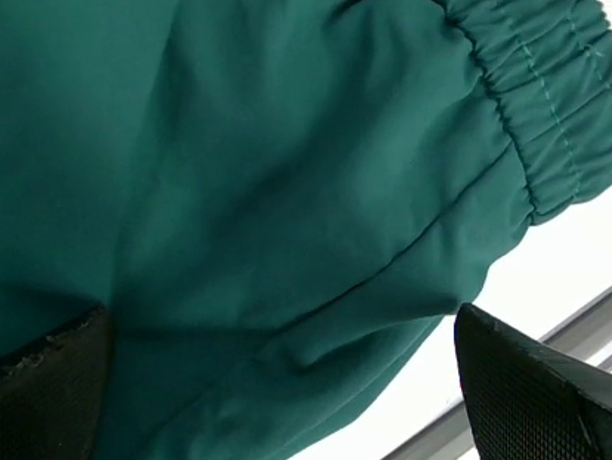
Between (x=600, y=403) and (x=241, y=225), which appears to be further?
(x=241, y=225)

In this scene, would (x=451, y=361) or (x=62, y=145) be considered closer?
(x=62, y=145)

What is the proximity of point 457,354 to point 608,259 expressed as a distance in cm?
18.0

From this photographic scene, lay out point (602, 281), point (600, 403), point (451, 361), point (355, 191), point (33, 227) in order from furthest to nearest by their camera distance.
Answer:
point (602, 281) > point (451, 361) > point (355, 191) > point (33, 227) > point (600, 403)

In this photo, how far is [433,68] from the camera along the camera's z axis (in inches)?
6.90

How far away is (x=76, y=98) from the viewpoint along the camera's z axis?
5.59 inches

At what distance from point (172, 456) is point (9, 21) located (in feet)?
0.383

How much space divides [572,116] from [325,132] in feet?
0.265

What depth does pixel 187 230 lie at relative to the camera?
0.164 m

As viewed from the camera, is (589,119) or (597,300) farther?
(597,300)

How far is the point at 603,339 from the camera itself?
30.4cm

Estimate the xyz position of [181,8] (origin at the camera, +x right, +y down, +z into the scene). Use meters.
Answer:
(-0.033, -0.059, 0.154)

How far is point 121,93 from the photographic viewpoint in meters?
0.149

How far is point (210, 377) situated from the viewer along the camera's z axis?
6.51 inches

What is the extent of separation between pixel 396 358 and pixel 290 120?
8.2cm

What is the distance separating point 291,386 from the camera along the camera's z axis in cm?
16.7

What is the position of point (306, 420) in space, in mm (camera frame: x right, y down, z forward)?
(0, 56, 170)

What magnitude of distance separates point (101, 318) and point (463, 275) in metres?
0.108

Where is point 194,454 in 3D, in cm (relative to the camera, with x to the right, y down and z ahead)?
(-3.1, 6.2, 15.7)

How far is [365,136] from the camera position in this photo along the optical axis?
0.564ft

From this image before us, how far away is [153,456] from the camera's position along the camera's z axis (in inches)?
6.04

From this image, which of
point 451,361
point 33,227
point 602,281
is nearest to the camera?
point 33,227

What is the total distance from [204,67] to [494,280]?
15.4cm
